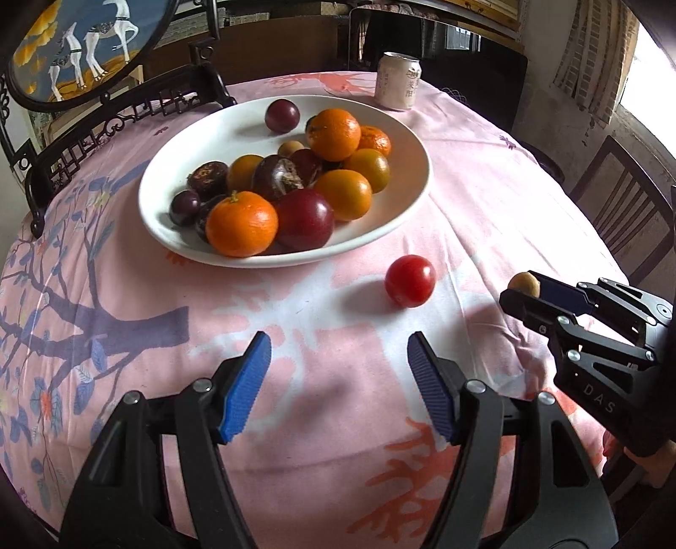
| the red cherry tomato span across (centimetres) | 3 |
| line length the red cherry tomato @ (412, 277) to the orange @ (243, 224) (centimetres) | 9 |
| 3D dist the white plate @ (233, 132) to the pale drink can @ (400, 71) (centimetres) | 24 |
